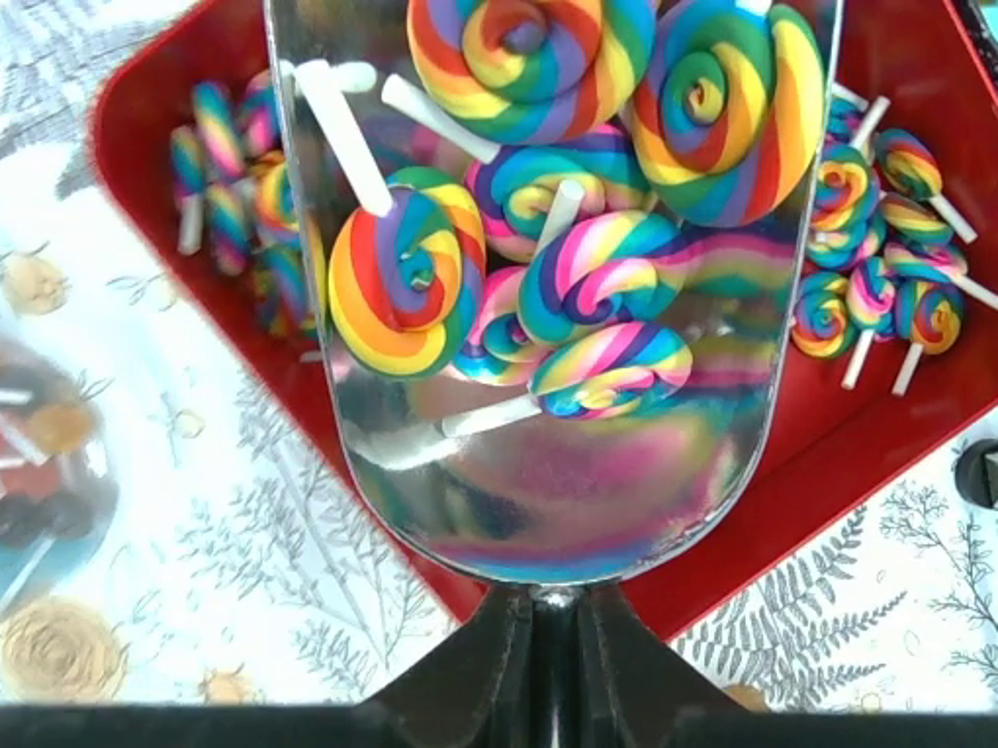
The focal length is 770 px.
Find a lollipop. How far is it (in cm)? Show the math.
Pixel: (728, 118)
Edges: (633, 113), (824, 113)
Span in pixels = 824 - 633 = 191 px
True span ≈ 2.3 cm
Depth = focal length · true span / span in pixels = 770 · 2.3 / 191 = 9.3 cm
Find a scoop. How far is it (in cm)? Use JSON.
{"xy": [550, 504], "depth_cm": 11.1}
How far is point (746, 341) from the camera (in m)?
0.107
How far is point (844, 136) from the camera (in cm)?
22.8
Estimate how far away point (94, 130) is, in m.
0.164
